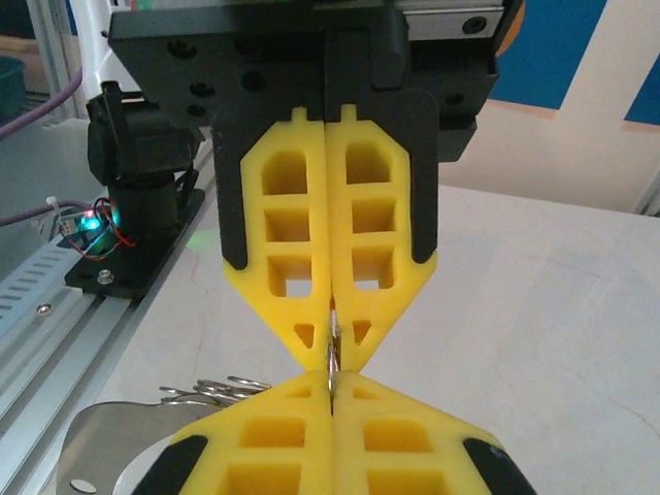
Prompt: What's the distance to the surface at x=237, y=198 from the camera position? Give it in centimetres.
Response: 9.3 centimetres

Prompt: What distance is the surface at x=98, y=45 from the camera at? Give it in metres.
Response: 0.306 metres

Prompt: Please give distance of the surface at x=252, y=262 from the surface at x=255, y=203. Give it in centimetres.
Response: 1.4 centimetres

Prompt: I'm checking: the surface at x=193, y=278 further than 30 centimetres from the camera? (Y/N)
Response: Y

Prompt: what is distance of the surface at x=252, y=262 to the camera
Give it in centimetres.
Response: 9.5 centimetres

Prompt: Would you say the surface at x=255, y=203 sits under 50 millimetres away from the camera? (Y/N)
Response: N

